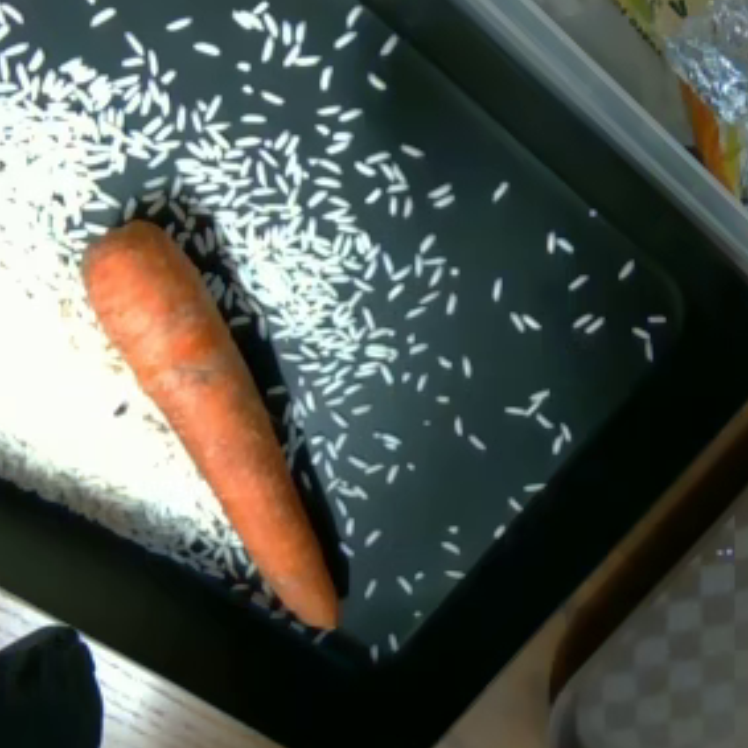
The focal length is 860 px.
[request] The orange carrot seen at (149, 297), length end to end? No need to be exact. Tell me briefly.
[reply] My estimate is 13cm.
[request] Length of the straight line joining the shallow black rectangular tray seen at (360, 712) and the orange carrot seen at (149, 297)? No need to be exact. Tell me briefly.
[reply] Roughly 15cm.
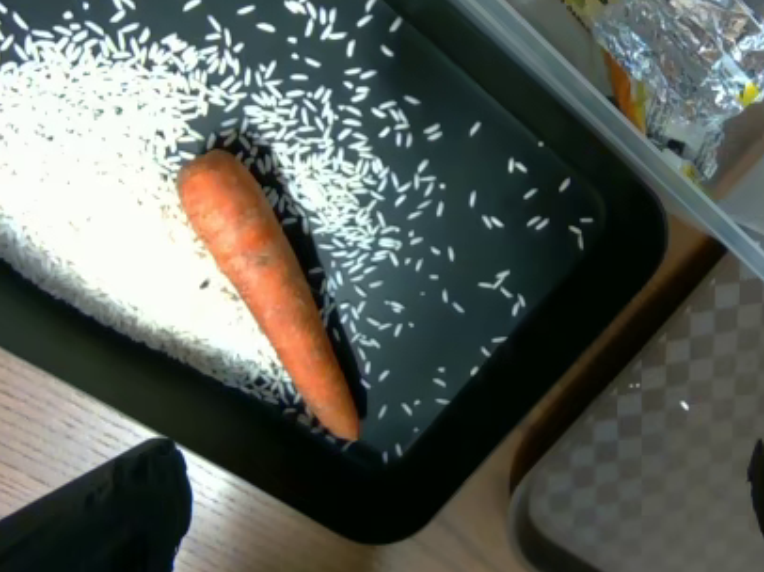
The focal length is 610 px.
[request] Length of the straight line joining the orange carrot seen at (224, 204) and the black tray seen at (375, 499)? No need to be exact. Tell me briefly.
[reply] Roughly 15cm.
